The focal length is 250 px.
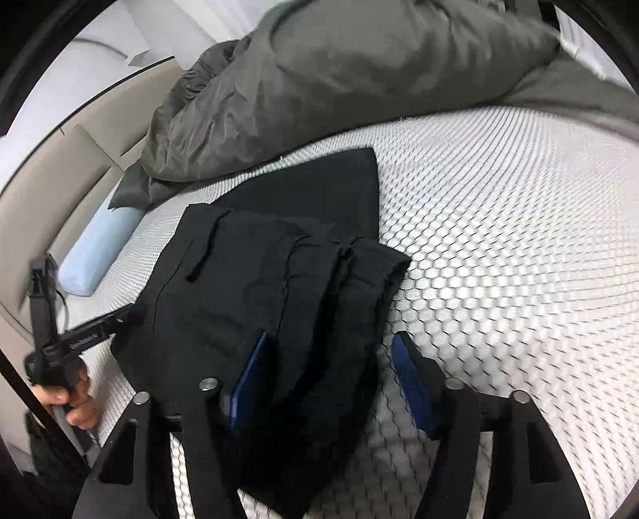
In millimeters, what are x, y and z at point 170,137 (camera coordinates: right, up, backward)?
(-386, 330, -448)

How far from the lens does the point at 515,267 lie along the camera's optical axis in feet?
0.40

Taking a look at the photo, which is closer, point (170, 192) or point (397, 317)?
point (397, 317)

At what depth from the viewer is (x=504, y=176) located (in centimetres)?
16.8

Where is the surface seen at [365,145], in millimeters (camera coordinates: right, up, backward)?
(50, 162, -287)

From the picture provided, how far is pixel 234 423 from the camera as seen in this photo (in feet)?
0.20

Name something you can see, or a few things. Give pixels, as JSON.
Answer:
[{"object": "pants", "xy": [248, 280]}, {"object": "beige headboard", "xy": [60, 188]}, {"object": "pale blue pillow", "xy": [100, 248]}]

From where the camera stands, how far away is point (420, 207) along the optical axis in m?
0.18

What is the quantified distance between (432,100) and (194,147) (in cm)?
46.6

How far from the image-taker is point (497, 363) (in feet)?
0.32

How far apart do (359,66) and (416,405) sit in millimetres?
378

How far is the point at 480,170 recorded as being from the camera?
0.599ft

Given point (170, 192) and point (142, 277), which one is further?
point (170, 192)

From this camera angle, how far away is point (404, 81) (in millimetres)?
256

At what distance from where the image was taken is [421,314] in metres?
0.13

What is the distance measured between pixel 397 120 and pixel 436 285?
0.29 metres

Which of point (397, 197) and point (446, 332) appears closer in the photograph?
point (446, 332)

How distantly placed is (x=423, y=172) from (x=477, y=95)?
0.745 feet
